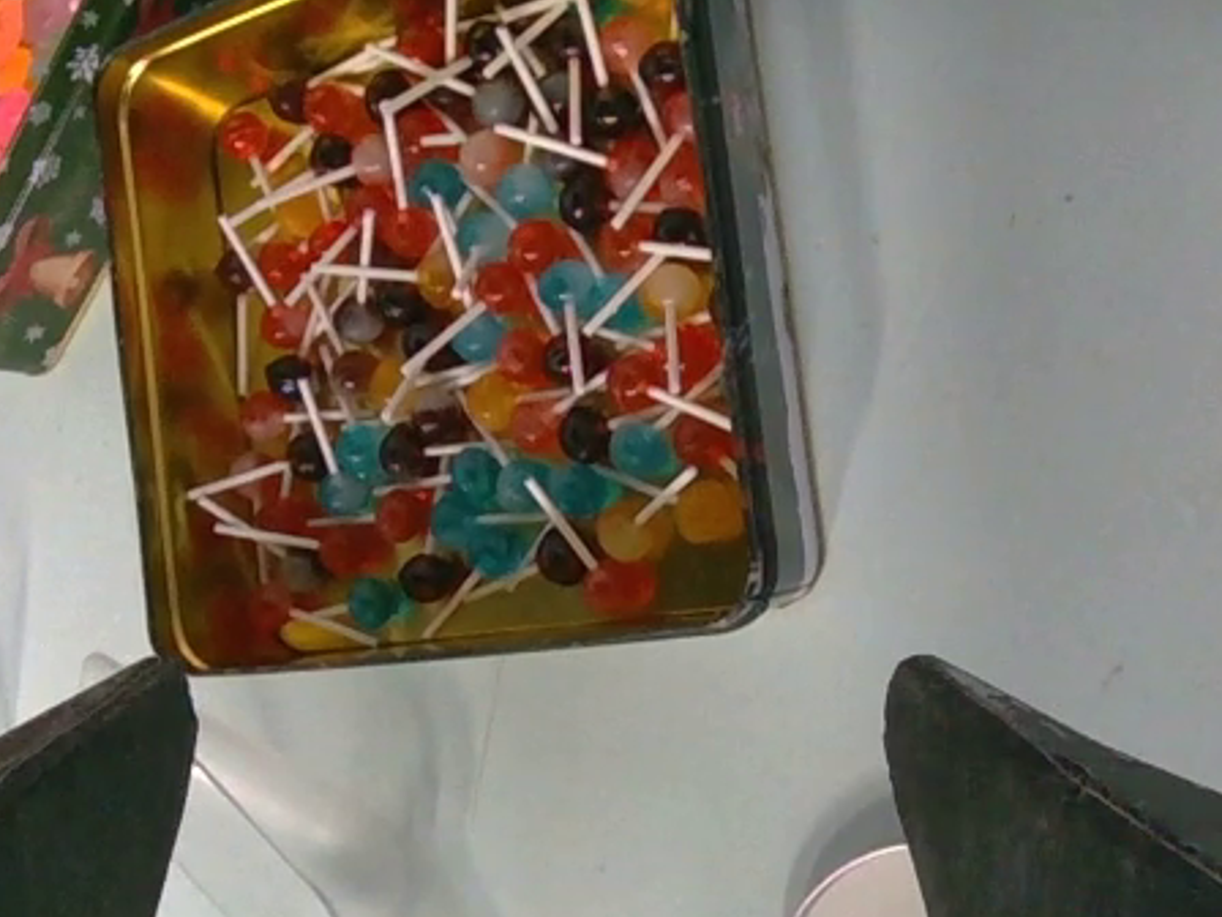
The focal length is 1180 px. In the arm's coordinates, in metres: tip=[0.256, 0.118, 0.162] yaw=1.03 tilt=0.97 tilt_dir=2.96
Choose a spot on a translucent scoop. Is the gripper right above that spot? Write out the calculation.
Translucent scoop: pixel (323, 855)
Going straight down, the gripper lands at: (838, 604)
Error right in the image ≈ -0.158 m
Error up in the image ≈ -0.079 m
Image right, in the arm's axes = (cos(yaw), sin(yaw)) = (cos(1.03), sin(1.03)) = (0.515, 0.857)
Image up, in the arm's axes = (-sin(yaw), cos(yaw)) = (-0.857, 0.515)
Move = error right × image right + error up × image up = -0.158 × (0.515, 0.857) + (-0.079) × (-0.857, 0.515) = (-0.014, -0.176) m
Goal = tip + move = (0.256, 0.118) + (-0.014, -0.176) = (0.242, -0.058) m
Length of the move = √((-0.014)² + (-0.176)²) = 0.177 m
Lined up (within 0.02 m)? 0.177 ≥ 0.02, so no
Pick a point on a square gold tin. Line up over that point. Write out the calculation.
Square gold tin: pixel (301, 23)
Going straight down, the gripper lands at: (838, 604)
Error right in the image ≈ -0.130 m
Error up in the image ≈ 0.156 m
Image right, in the arm's axes = (cos(yaw), sin(yaw)) = (cos(1.03), sin(1.03)) = (0.515, 0.857)
Image up, in the arm's axes = (-sin(yaw), cos(yaw)) = (-0.857, 0.515)
Move = error right × image right + error up × image up = -0.130 × (0.515, 0.857) + 0.156 × (-0.857, 0.515) = (-0.201, -0.031) m
Goal = tip + move = (0.256, 0.118) + (-0.201, -0.031) = (0.055, 0.087) m
Length of the move = √((-0.201)² + (-0.031)²) = 0.203 m
Lined up before the move (within 0.02 m)? 0.203 ≥ 0.02, so no
